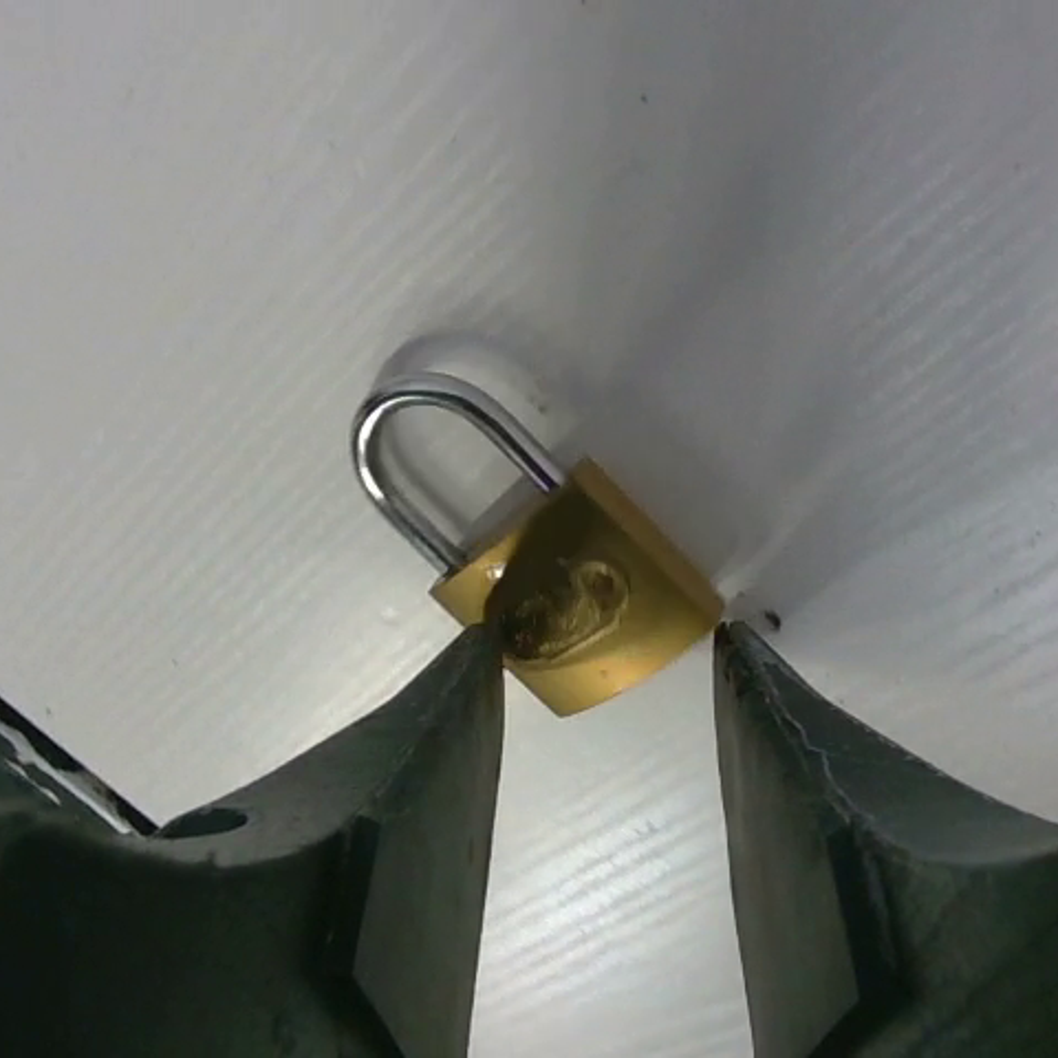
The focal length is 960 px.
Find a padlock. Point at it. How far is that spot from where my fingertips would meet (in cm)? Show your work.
Where the fingertips would meet: pixel (606, 639), depth ≈ 15.0 cm
Padlock: pixel (578, 583), depth ≈ 14.6 cm
Forward = object depth - fingertip depth = 14.6 - 15.0 = -0.4 cm
Right of the fingertips ≈ -0.4 cm
Down from the fingertips ≈ -0.9 cm
Straight-line distance = √(forward² + right² + down²) = √((-0.4)² + (-0.4)² + (-0.9)²) = 1.1 cm
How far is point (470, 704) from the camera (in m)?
0.11
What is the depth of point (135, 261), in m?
0.14
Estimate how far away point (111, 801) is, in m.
0.21
